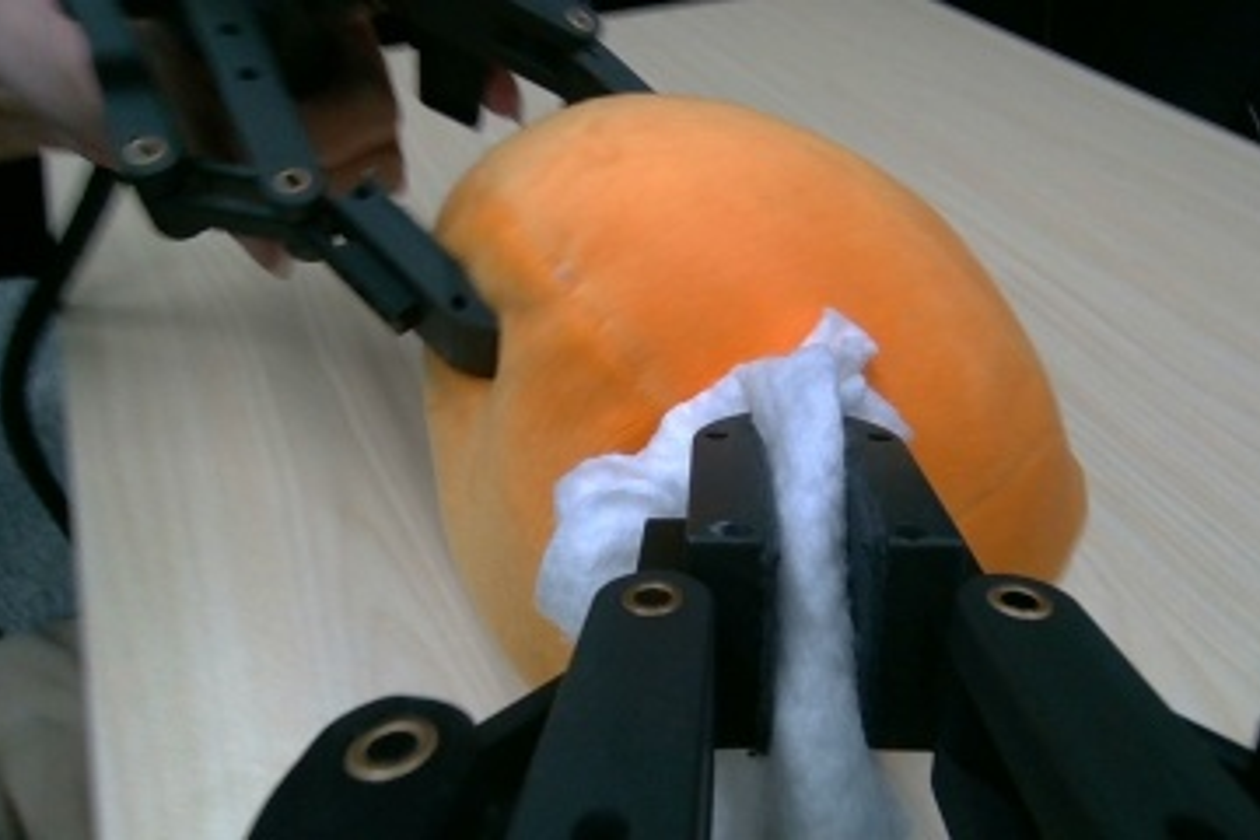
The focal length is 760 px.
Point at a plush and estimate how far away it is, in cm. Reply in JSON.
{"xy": [666, 225], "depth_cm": 13.2}
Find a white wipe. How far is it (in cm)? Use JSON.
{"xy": [799, 796], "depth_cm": 7.3}
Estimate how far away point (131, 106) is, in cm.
13.5
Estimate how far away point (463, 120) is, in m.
0.21
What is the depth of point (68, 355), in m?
0.27
